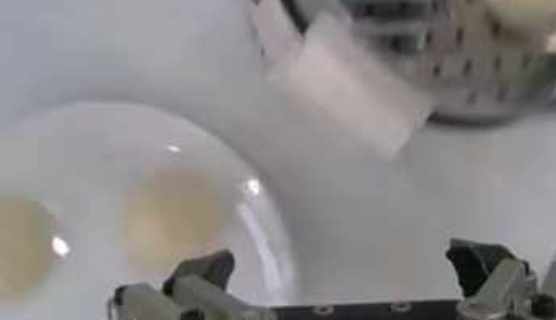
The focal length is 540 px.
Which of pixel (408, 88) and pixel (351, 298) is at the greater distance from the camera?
Pixel (351, 298)

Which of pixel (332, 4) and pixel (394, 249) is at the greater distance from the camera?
Pixel (394, 249)

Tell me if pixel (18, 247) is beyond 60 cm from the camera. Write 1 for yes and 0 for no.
0

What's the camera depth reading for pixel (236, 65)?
48.7 cm

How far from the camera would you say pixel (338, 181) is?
50.8 cm

